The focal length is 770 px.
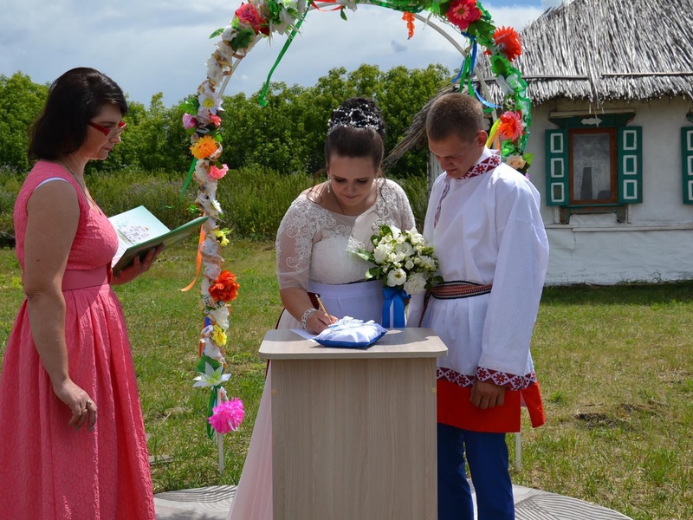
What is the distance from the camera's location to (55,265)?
2550 mm

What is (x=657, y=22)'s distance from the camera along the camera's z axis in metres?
12.5

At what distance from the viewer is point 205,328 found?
14.7ft

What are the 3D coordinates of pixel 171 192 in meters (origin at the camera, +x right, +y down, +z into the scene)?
(-4.40, -1.68, 19.30)

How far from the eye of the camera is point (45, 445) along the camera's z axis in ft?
8.59

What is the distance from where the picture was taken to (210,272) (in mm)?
4394

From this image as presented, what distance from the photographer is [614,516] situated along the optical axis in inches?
159

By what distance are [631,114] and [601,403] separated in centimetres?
698

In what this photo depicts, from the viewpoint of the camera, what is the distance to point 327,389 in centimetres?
270

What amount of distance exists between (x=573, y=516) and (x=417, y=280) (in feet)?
6.12

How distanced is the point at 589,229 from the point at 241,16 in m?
9.02

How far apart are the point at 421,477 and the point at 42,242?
152 cm

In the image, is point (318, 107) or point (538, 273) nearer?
point (538, 273)

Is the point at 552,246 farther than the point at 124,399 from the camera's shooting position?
Yes

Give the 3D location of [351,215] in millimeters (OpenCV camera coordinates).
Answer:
(21, -196, 3391)

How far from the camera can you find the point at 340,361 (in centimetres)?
270

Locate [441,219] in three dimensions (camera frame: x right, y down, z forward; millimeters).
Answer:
(396, -168, 3223)

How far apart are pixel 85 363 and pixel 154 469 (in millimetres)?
2312

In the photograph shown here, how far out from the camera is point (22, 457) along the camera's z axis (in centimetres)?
264

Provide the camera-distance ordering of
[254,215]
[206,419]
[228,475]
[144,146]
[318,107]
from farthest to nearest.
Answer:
[144,146], [318,107], [254,215], [206,419], [228,475]

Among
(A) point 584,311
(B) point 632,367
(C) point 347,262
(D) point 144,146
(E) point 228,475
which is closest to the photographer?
(C) point 347,262

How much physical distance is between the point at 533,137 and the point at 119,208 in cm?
1161

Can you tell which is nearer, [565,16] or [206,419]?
[206,419]
